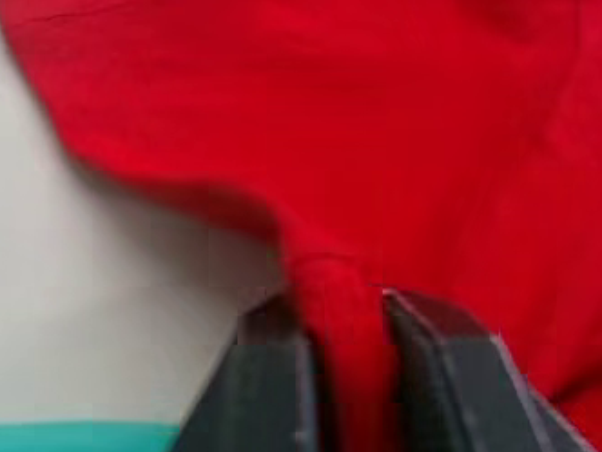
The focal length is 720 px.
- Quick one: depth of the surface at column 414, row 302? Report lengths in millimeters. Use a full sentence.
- In camera coordinates, the surface at column 414, row 302 has a depth of 81 mm.
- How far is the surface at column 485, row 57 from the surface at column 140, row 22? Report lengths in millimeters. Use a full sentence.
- As the crow flies, the surface at column 485, row 57 to the surface at column 140, row 22 is 71 mm.
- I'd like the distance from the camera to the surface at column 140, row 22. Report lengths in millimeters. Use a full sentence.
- The distance from the camera to the surface at column 140, row 22 is 147 mm.
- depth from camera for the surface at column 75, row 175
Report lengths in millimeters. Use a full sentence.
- The distance from the camera to the surface at column 75, row 175 is 136 mm.
